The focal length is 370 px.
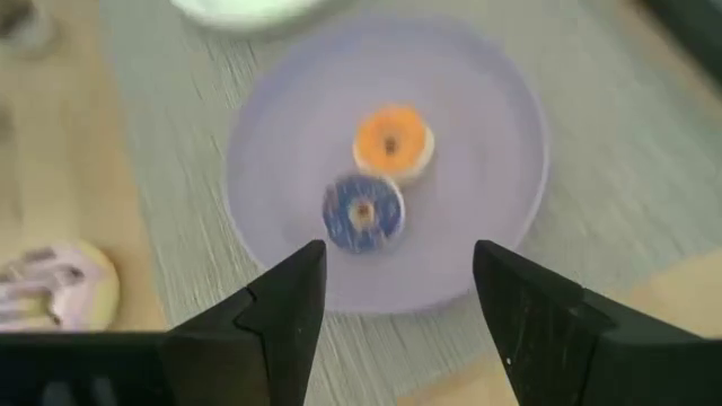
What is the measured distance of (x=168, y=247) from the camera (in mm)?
258

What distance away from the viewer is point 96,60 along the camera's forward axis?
328 millimetres

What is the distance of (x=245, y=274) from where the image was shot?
24.2cm

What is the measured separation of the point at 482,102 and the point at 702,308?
0.540 ft

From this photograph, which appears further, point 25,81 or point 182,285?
point 25,81

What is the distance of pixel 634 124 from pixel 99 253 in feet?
1.18

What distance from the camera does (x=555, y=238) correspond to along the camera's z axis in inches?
8.47

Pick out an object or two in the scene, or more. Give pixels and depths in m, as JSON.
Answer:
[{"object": "orange mini", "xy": [392, 140], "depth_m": 0.225}]

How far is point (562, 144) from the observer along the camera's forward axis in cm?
23.1

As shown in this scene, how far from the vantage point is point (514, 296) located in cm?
8.3

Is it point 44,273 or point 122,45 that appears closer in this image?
point 44,273

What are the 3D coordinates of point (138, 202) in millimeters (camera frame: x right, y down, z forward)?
(-167, -1, 274)

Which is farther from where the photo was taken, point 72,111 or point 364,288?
point 72,111

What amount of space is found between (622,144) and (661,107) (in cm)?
3.6

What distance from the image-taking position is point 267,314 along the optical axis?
66mm

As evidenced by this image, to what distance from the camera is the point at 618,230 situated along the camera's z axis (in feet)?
0.69

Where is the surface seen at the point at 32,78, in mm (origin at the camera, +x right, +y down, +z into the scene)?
(-303, -116, 336)

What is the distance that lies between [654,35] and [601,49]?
1.33 inches
